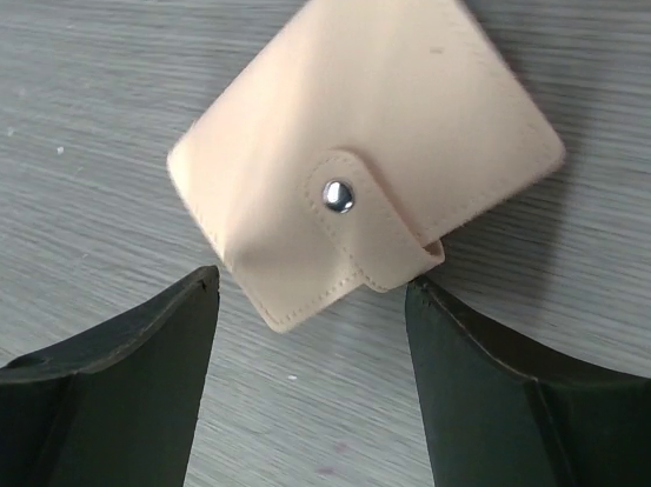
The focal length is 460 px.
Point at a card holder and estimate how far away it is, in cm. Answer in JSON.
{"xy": [378, 125], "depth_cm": 12.1}
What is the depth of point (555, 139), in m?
0.109
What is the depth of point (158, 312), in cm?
10.5
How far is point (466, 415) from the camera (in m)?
0.090
